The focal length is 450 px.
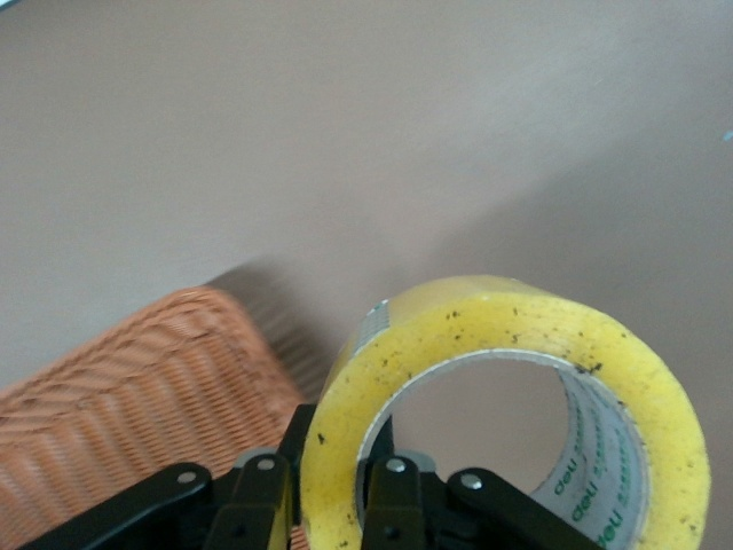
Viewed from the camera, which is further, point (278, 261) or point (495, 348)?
point (278, 261)

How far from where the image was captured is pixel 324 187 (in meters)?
0.361

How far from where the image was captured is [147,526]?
3.76 inches

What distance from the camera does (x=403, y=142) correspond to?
0.359 m

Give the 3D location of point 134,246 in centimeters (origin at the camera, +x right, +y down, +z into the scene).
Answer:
(-19.3, -2.7, 36.1)

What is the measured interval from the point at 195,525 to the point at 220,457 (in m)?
0.298

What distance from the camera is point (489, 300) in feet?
0.364

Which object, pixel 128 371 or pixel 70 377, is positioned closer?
pixel 70 377

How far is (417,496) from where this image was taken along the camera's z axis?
0.104 metres

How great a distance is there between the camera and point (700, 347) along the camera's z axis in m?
0.385

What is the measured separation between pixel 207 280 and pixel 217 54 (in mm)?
179

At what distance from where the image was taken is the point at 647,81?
14.18 inches

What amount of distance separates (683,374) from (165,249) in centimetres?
45.6

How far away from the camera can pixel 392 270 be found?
14.55 inches

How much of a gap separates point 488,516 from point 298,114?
1.073 feet

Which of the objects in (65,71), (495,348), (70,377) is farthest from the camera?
(65,71)

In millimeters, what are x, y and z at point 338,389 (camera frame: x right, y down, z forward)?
(-8, 29, 116)

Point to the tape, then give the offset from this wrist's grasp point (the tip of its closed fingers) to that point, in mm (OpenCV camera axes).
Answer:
[504,402], offset (127, 44, 220)
